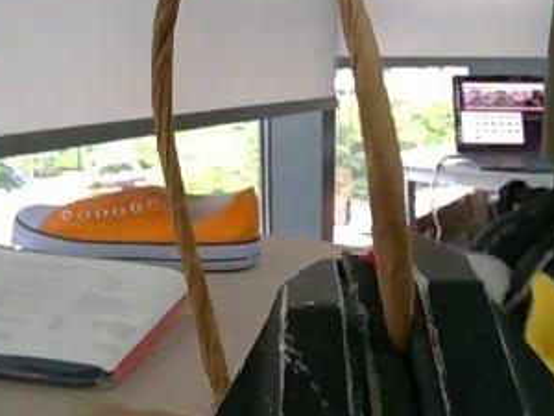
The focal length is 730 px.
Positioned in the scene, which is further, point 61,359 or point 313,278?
point 61,359

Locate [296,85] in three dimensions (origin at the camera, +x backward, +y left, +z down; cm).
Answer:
(-128.2, -3.4, -21.3)

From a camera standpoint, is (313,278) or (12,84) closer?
(313,278)

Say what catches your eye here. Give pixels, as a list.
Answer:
- cord handle [361,45]

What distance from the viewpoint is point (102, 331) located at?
1.755 ft

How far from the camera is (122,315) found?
1.836 feet

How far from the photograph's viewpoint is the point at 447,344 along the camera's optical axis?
66 millimetres

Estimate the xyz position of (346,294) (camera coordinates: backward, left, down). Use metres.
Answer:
(-0.075, -0.007, 0.009)

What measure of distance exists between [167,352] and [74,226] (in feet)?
0.911

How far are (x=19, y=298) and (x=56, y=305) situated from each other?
0.036 metres

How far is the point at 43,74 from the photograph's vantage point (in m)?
0.853

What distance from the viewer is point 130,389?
487mm

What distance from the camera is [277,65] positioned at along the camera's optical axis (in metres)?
1.223

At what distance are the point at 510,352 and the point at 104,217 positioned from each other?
0.741 metres

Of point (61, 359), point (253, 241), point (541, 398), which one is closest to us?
point (541, 398)

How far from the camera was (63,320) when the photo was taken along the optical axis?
1.805ft

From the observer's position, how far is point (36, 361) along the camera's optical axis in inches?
19.95

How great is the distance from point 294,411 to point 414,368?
13 millimetres
